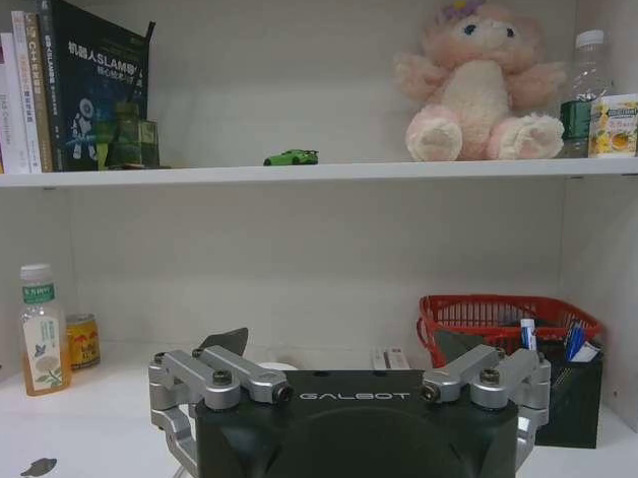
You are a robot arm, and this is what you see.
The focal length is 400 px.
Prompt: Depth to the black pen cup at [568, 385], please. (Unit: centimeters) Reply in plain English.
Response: Looking through the camera, the black pen cup at [568, 385] is about 46.6 cm away.

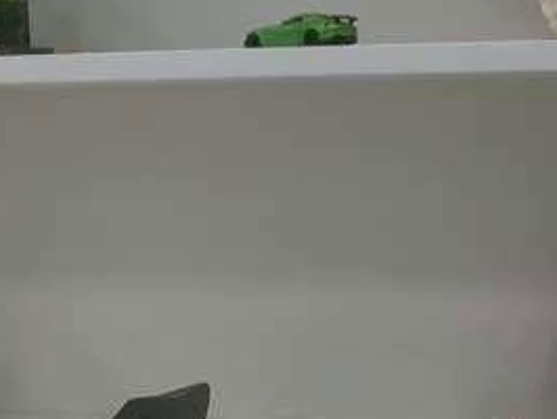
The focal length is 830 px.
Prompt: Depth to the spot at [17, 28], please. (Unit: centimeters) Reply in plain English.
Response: Looking through the camera, the spot at [17, 28] is about 69.9 cm away.

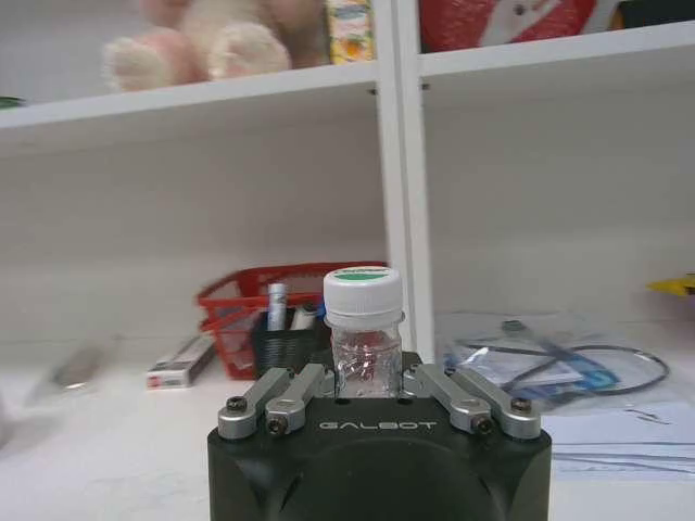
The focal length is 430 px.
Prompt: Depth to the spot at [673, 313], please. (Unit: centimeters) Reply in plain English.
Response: Looking through the camera, the spot at [673, 313] is about 60.8 cm away.

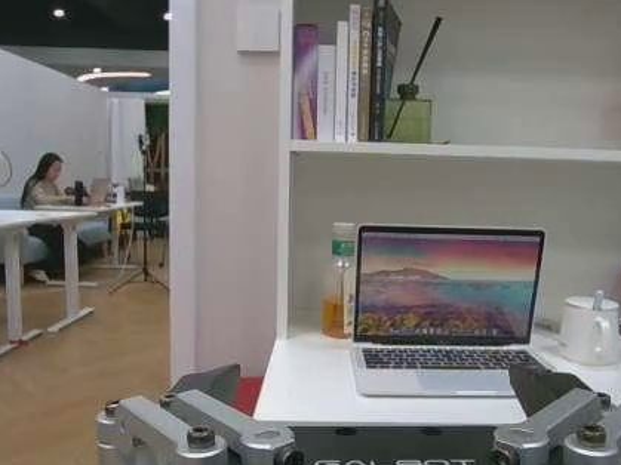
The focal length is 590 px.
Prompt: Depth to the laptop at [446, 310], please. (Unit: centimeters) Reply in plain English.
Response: Looking through the camera, the laptop at [446, 310] is about 94.3 cm away.

